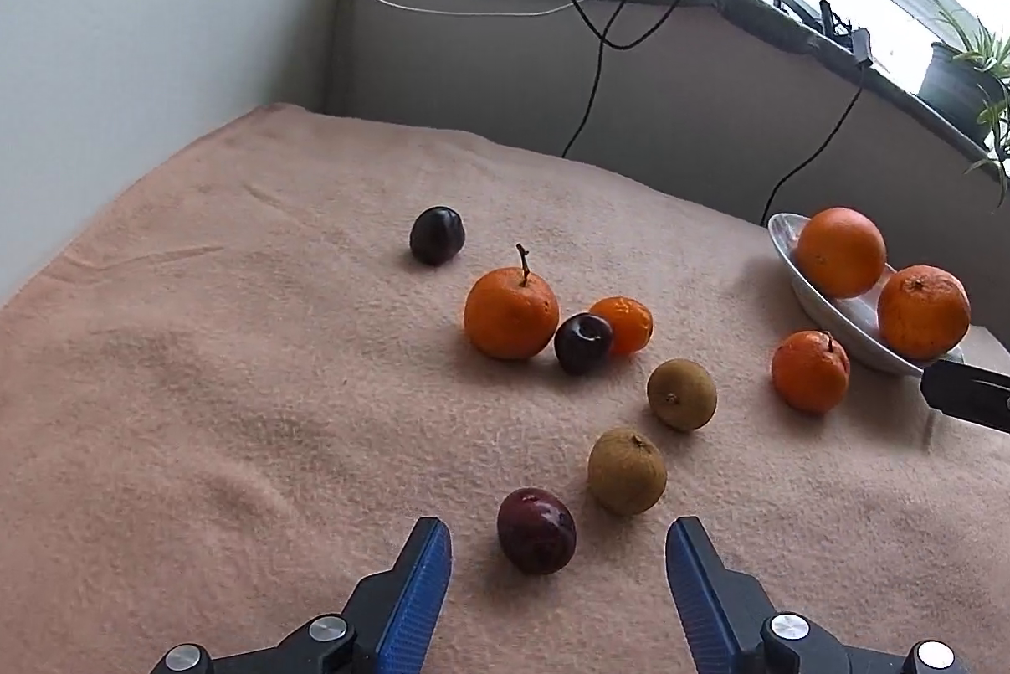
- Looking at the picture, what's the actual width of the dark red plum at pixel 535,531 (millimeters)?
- about 22mm
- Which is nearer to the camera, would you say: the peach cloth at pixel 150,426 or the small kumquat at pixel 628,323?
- the peach cloth
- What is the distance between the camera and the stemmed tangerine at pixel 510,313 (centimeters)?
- about 18.7cm
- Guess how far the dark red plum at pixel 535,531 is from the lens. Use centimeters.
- about 13.2cm
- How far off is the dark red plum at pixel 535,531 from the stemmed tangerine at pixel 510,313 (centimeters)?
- about 8.7cm
